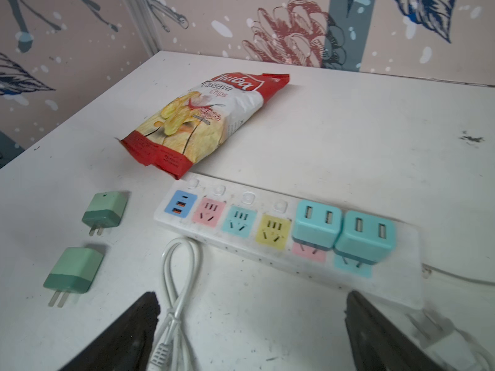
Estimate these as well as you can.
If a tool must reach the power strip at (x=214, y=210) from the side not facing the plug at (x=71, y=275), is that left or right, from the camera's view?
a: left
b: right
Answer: b: right
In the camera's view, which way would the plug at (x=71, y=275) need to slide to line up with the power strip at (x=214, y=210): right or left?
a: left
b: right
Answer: b: right
